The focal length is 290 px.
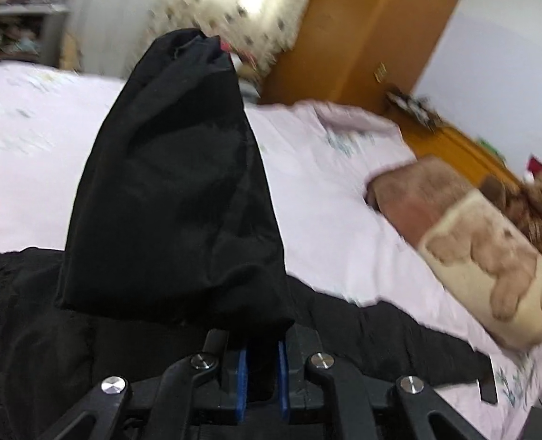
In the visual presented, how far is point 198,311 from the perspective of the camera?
0.087 m

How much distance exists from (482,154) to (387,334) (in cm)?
107.9

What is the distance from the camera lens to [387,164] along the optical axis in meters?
1.089

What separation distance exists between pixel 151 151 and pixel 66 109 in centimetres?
71.7

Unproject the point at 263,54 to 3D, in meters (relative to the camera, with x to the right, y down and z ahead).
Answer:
(-0.039, -1.088, 1.704)

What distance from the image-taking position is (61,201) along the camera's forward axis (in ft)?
1.192

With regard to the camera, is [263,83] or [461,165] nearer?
[461,165]

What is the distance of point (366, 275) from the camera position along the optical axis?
554 millimetres

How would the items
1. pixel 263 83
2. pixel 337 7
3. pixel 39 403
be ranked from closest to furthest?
pixel 39 403 → pixel 337 7 → pixel 263 83

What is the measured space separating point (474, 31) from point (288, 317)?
1906 millimetres

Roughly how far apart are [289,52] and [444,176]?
1345 mm

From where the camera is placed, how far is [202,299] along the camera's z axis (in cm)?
8.6

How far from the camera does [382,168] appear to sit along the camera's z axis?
1.073 meters

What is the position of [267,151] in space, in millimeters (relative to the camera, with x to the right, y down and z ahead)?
(-8, -200, 846)

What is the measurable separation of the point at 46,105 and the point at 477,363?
1.164 metres

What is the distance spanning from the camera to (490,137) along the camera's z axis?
114.3cm

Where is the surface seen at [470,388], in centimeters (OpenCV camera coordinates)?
(39.9, 32.6, 40.4)

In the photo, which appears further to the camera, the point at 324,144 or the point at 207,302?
the point at 324,144

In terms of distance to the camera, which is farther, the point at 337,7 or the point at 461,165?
the point at 337,7

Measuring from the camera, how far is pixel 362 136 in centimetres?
120.0

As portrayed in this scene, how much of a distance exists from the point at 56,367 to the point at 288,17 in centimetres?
200.0

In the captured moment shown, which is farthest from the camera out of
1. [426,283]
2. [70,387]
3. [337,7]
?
[337,7]

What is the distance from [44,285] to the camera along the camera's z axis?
0.228 meters
